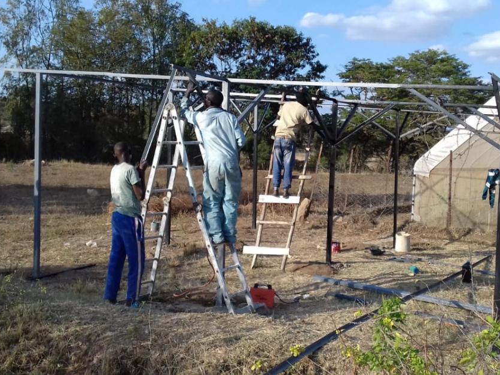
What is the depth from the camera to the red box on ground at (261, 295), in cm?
679.3
